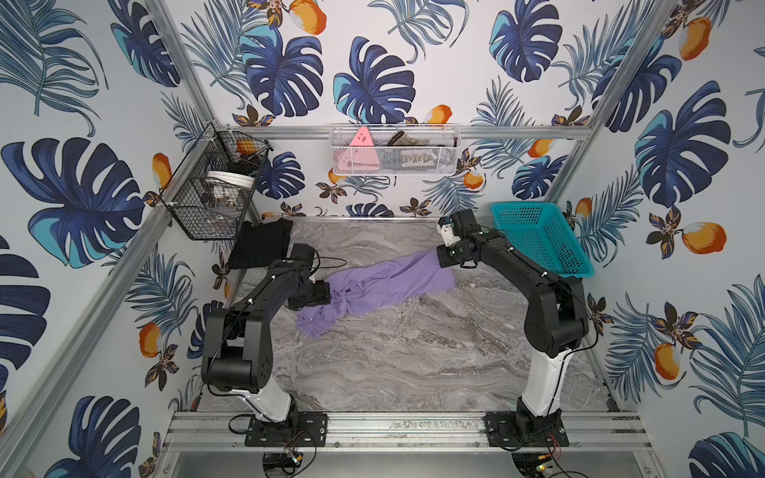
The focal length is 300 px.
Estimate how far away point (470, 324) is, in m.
0.956
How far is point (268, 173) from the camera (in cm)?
110.6
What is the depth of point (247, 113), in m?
0.923
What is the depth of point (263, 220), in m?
1.266
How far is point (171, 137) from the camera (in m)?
0.786
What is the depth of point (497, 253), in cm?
64.6
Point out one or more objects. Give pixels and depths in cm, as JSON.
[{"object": "purple t-shirt", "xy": [354, 290], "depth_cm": 102.0}, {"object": "white bowl in basket", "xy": [234, 179], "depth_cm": 81.4}, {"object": "folded black t-shirt", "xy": [269, 238], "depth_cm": 113.8}, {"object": "pink triangular item", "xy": [361, 155], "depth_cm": 88.3}, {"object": "black wire basket", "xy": [208, 200], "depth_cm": 94.8}, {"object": "aluminium frame bar", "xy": [409, 130], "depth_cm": 94.2}]
